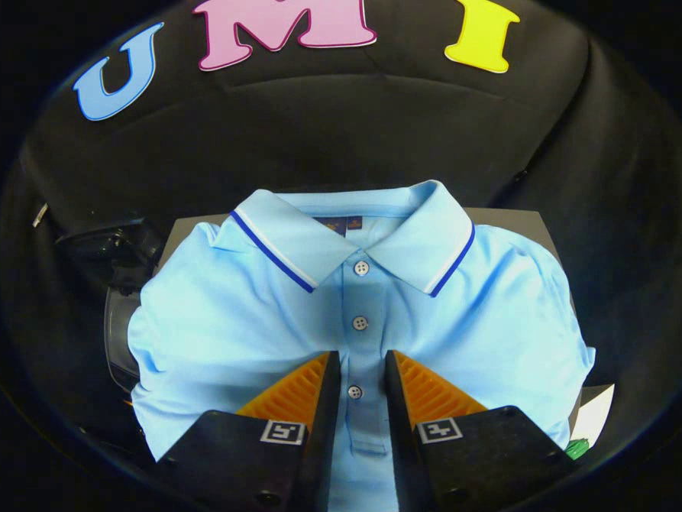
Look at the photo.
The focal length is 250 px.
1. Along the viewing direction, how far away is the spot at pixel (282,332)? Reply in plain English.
The spot at pixel (282,332) appears at a camera distance of 14.5 cm.
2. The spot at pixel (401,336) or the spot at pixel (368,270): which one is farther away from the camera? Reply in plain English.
Between the spot at pixel (401,336) and the spot at pixel (368,270), the greater distance from the camera belongs to the spot at pixel (368,270).
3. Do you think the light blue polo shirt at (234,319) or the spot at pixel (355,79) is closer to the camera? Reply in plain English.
From the camera's viewpoint, the closer of the light blue polo shirt at (234,319) and the spot at pixel (355,79) is the light blue polo shirt at (234,319).
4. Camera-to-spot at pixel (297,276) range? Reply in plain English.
The spot at pixel (297,276) is at a depth of 16.1 cm.
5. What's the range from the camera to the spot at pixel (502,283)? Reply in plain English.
Looking through the camera, the spot at pixel (502,283) is about 14.3 cm away.
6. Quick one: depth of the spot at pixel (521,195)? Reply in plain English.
The depth of the spot at pixel (521,195) is 62.0 cm.
